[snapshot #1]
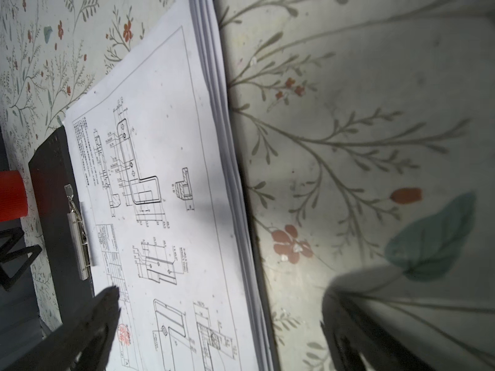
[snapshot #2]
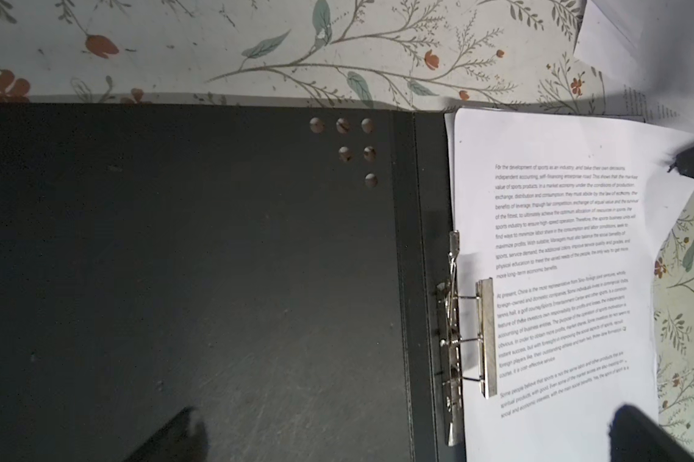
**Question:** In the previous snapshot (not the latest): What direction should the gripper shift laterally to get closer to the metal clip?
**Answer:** left

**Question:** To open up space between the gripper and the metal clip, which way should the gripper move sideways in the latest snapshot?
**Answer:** left

